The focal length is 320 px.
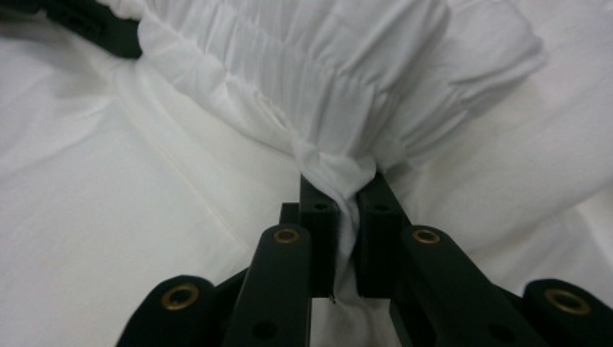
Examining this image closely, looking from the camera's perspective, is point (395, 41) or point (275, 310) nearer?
point (275, 310)

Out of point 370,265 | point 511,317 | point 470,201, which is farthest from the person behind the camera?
point 470,201

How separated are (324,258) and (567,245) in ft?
0.379

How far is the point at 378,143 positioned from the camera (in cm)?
9.5

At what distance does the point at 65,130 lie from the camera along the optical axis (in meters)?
0.142

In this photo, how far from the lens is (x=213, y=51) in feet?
0.379

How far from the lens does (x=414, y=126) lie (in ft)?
0.302

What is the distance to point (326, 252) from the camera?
7.7 centimetres

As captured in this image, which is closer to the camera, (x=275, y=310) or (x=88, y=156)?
(x=275, y=310)

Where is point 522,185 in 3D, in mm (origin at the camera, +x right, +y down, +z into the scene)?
(83, 5, 120)

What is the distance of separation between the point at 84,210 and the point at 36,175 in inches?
1.09

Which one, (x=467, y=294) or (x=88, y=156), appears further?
(x=88, y=156)

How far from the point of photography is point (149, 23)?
13.1 centimetres

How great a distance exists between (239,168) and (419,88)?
0.240 feet

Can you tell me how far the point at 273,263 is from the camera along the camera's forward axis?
6.1cm

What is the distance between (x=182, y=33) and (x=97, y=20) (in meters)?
0.071

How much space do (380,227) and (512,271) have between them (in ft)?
0.207

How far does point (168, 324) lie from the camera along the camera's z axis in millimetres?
50

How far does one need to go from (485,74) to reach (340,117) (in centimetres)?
4.5

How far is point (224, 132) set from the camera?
0.130 metres

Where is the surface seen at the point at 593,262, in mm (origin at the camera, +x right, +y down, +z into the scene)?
(118, 37, 128)

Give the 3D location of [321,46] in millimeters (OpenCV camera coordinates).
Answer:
(4, -32, 81)

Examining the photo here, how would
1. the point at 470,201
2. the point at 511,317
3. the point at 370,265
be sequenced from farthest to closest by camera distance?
the point at 470,201 → the point at 370,265 → the point at 511,317
